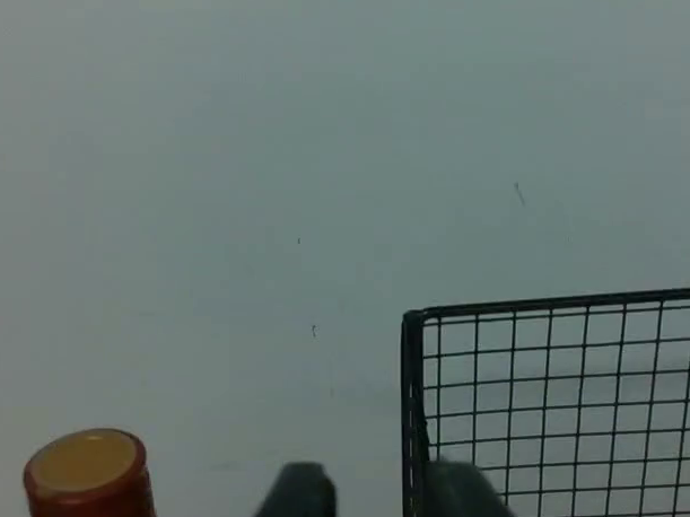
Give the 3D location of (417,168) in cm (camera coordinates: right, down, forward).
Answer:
(3.3, -4.1, 46.7)

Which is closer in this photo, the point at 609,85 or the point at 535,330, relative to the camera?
the point at 609,85

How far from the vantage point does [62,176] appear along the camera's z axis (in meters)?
0.453

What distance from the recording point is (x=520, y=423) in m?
0.534

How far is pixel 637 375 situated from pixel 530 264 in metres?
0.092

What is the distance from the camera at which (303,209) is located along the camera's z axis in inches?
18.51

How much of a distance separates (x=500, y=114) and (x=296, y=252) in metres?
0.113

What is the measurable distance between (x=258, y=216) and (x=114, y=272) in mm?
72

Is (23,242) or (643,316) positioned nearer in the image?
(23,242)

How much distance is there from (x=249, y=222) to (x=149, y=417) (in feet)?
0.388

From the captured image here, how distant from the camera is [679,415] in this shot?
54.1cm

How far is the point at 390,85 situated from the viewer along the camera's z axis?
0.449m

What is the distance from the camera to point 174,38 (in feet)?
1.414

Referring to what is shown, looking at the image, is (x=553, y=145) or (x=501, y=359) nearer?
(x=553, y=145)

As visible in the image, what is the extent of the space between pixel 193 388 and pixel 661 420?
0.812ft

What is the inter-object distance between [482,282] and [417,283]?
32 millimetres

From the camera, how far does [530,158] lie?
0.470 m

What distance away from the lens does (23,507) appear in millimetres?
531

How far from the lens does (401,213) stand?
476 millimetres

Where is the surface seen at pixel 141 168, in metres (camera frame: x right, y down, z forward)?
(-0.090, -0.040, 0.455)

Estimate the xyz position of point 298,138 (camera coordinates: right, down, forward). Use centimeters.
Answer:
(-2.1, -5.4, 45.5)
